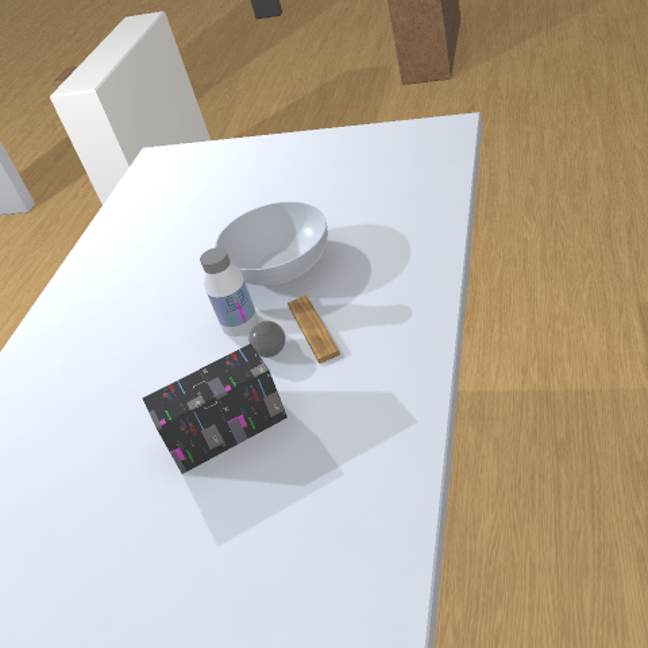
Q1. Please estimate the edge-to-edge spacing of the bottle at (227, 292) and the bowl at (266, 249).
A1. ~1.5 cm

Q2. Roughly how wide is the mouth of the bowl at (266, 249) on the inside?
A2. ~13.4 cm

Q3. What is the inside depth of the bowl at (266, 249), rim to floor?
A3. ~4.8 cm

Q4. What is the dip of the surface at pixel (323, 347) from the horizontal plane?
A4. ~1 degree

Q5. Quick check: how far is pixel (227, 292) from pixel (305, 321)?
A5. ~9.2 cm

